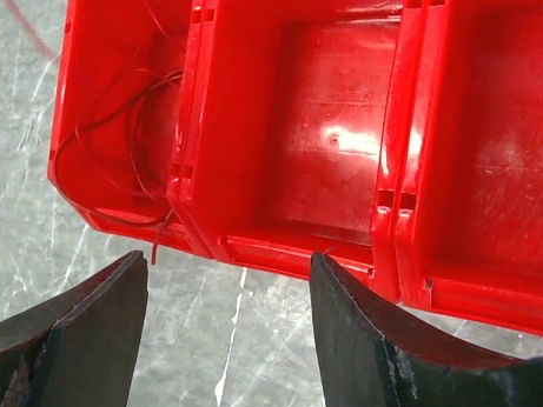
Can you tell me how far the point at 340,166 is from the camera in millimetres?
301

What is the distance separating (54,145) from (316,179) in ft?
0.602

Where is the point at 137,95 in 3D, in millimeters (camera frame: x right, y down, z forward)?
(-110, -88, 371)

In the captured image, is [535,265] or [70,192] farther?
[70,192]

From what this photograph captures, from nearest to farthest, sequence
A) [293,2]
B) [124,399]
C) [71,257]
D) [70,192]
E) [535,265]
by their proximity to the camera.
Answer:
[124,399] → [535,265] → [293,2] → [70,192] → [71,257]

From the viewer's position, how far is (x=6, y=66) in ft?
1.557

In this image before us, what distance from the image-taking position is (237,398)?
33.4 centimetres

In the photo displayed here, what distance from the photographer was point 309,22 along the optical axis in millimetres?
311

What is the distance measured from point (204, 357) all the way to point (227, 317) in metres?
0.039

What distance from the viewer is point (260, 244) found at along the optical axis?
0.277 metres

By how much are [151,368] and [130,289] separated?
0.918 feet

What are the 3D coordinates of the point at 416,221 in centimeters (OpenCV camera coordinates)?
(6.3, 0.8, 20.6)

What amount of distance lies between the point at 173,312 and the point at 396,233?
0.708 ft

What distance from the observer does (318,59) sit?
0.310m

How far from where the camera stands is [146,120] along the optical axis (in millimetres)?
378

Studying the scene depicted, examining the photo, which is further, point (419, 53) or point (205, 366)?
point (205, 366)

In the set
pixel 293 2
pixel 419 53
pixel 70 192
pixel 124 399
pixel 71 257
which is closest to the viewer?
pixel 124 399

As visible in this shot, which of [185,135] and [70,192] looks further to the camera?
[70,192]

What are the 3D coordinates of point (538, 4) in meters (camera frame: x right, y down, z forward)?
(0.139, -0.104, 0.247)

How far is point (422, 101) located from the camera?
20.5 centimetres

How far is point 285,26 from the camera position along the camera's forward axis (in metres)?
0.318

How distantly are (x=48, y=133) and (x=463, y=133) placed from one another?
14.54 inches

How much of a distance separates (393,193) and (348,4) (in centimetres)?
13.1
